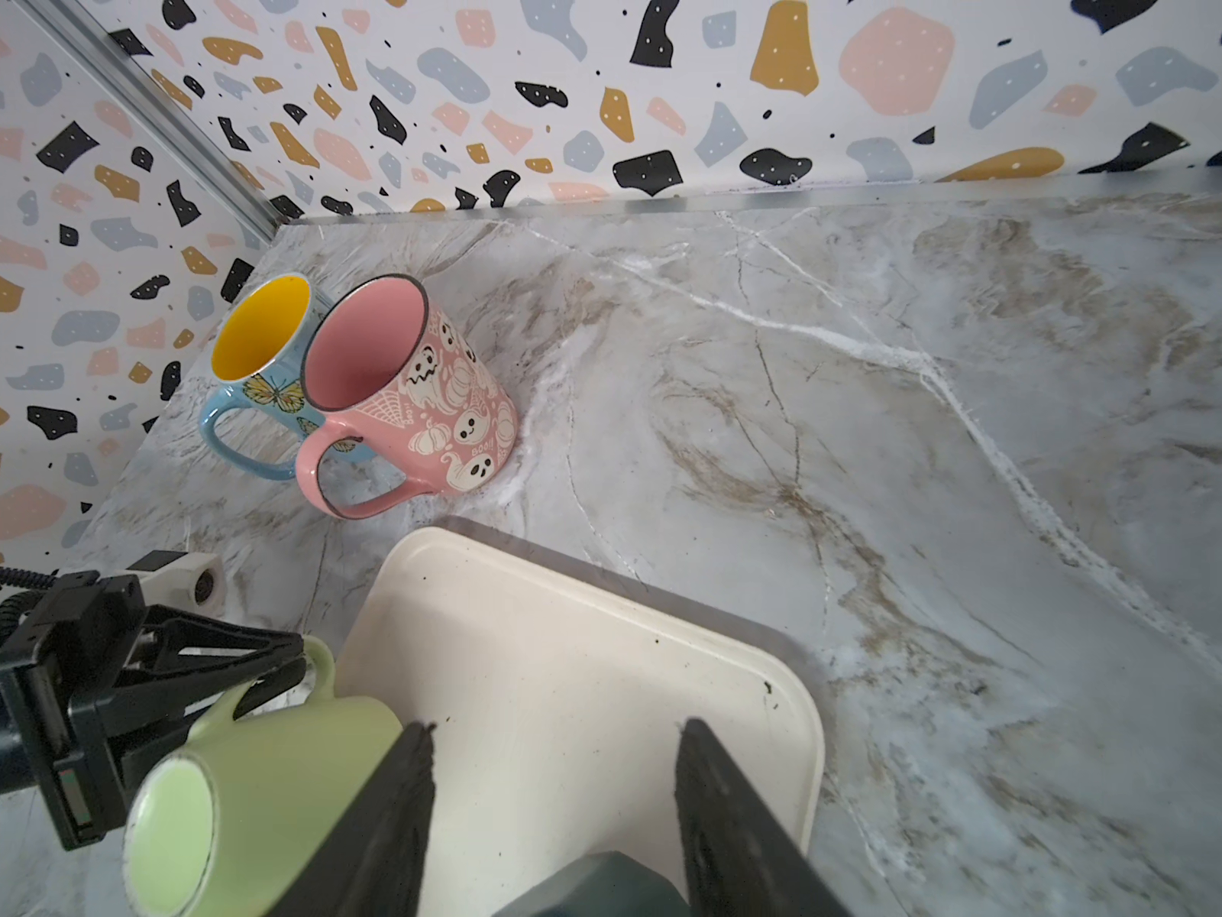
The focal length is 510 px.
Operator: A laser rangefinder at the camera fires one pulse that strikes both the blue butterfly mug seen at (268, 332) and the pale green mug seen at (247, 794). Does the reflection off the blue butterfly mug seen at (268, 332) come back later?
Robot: Yes
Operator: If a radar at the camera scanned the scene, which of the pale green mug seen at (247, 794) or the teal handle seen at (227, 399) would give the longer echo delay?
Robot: The teal handle
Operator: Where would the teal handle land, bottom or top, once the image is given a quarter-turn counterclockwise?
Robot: Bottom
